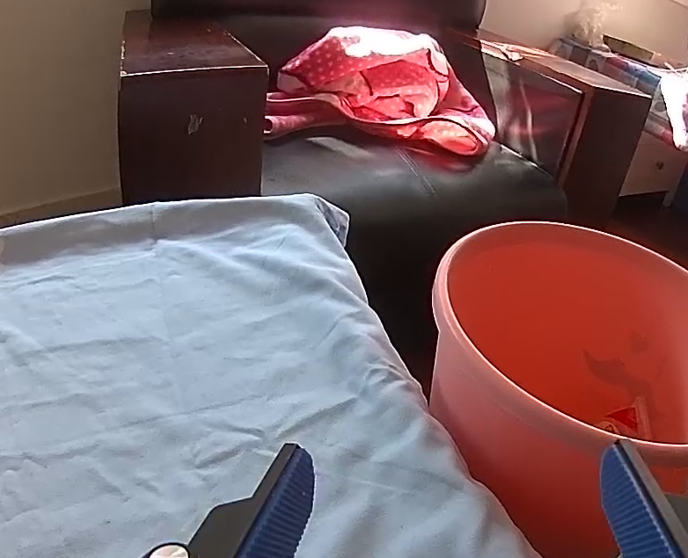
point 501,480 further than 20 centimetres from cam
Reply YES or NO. YES
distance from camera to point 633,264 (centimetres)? approximately 38.1 centimetres
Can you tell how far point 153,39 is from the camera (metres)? approximately 0.767 metres
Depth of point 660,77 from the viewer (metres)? approximately 1.358 metres
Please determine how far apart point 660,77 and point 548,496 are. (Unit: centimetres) approximately 156.1 centimetres
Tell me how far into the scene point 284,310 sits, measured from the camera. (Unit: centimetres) approximately 34.2 centimetres
